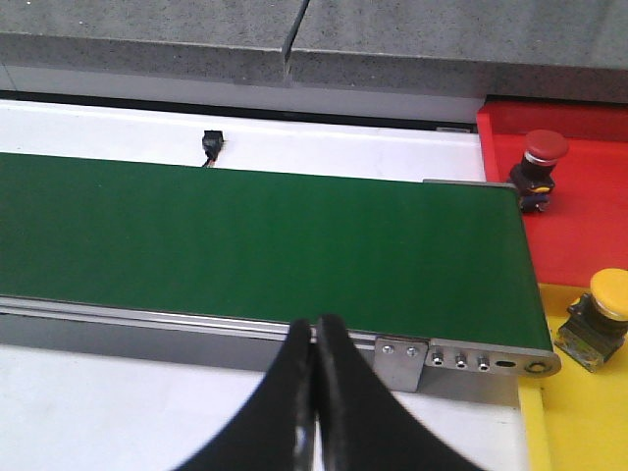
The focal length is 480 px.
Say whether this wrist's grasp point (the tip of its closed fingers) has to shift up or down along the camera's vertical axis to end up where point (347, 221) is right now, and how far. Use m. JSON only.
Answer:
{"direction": "up", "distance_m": 0.034}

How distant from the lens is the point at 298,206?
1.280ft

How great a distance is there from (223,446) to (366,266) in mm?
288

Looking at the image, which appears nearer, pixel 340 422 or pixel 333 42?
pixel 340 422

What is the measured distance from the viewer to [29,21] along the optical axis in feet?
1.88

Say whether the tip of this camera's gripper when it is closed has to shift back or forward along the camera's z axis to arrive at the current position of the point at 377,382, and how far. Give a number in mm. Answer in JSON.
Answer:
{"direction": "back", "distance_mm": 33}

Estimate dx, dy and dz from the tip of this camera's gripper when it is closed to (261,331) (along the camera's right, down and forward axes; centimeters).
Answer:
(-3.6, 4.0, 20.7)

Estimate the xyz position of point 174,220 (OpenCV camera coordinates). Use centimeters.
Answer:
(-10.8, -0.3, 38.3)

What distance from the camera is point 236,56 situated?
20.75 inches

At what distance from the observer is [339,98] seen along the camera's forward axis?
1.852ft

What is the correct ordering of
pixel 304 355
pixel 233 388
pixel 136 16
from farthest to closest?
pixel 136 16 > pixel 233 388 > pixel 304 355

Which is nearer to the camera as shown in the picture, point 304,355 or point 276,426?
point 276,426

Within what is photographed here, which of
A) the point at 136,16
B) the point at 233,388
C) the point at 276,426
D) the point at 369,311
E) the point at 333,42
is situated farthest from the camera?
the point at 136,16

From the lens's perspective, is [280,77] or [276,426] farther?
[280,77]

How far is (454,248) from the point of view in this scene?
357mm

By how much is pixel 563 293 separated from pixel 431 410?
5.58 inches

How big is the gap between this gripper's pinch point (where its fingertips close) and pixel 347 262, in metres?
0.24

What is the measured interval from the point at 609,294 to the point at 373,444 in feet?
1.04

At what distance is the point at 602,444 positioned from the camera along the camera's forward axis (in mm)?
326

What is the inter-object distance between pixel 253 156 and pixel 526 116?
1.004ft

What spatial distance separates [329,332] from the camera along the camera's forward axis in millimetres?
103

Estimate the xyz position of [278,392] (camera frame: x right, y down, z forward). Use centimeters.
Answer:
(-0.5, 2.8, 8.0)

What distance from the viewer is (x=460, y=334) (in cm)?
30.9

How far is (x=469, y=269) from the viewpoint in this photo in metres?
0.34

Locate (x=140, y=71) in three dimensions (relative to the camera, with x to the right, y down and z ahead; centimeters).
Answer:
(-19.7, -17.7, 56.3)

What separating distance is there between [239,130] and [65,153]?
19.9 cm

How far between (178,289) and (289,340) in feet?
0.84
